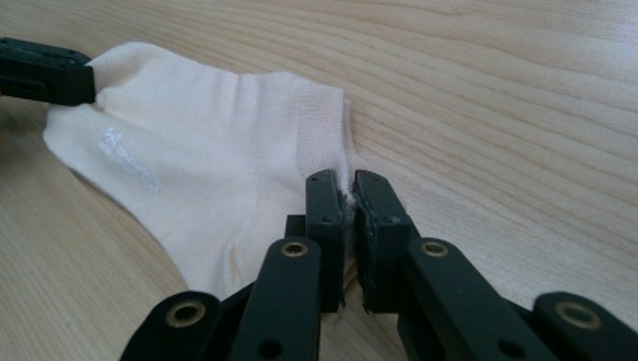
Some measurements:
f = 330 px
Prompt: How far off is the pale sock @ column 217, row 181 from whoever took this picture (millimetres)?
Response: 114 millimetres.

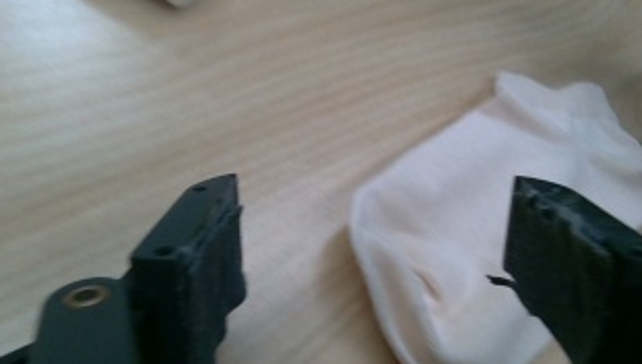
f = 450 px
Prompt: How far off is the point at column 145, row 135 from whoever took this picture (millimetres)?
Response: 142 millimetres.

